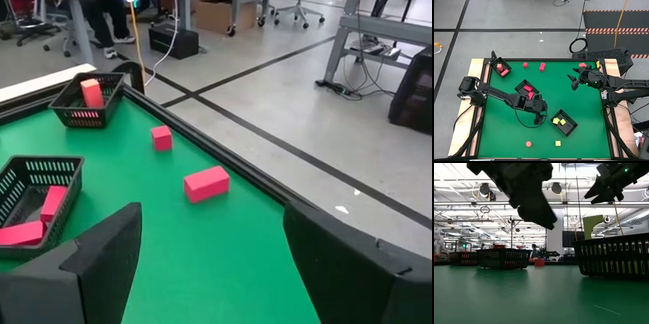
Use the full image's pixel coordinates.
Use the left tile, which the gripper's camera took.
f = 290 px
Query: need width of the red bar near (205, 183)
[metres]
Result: 0.042 metres
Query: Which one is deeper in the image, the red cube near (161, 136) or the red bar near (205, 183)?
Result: The red cube
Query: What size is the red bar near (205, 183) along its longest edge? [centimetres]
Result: 6.8 centimetres
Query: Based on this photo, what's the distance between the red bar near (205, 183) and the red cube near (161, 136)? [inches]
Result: 5.3 inches
